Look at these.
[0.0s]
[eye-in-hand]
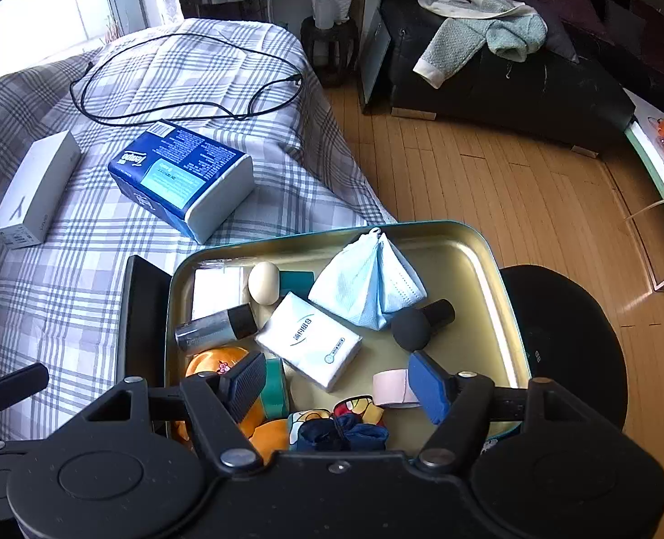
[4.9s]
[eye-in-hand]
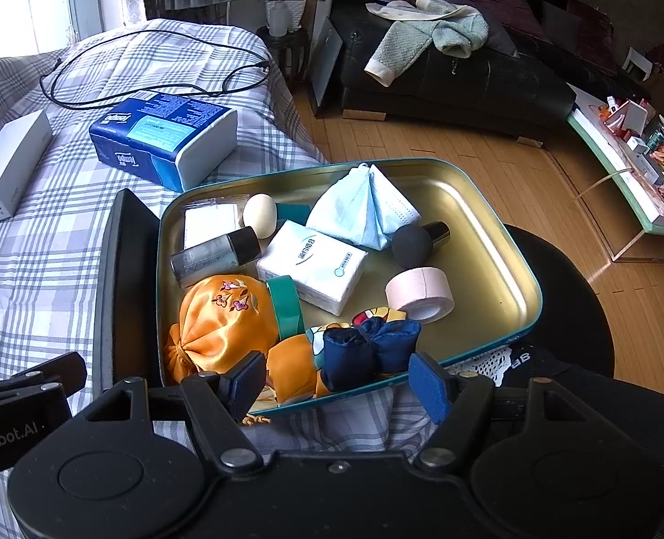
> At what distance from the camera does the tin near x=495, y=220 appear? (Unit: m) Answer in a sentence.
The depth is 0.292 m.
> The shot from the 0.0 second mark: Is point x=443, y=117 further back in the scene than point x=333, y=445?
Yes
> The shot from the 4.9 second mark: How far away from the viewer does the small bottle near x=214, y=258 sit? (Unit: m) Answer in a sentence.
The camera is 0.239 m from the small bottle near x=214, y=258.
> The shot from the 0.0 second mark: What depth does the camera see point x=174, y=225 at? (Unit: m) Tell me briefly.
About 0.340 m.
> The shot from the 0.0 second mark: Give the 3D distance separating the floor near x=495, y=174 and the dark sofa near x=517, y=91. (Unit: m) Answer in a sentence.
They're about 0.295 m apart.
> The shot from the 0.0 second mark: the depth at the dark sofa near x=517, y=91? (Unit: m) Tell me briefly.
0.852 m, roughly.
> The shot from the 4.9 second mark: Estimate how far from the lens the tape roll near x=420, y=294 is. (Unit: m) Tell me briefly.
0.225 m or so.
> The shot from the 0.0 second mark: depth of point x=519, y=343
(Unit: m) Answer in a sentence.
The camera is 0.251 m from point x=519, y=343.
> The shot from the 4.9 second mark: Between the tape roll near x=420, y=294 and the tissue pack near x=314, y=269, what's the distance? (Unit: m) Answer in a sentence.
My estimate is 0.080 m.
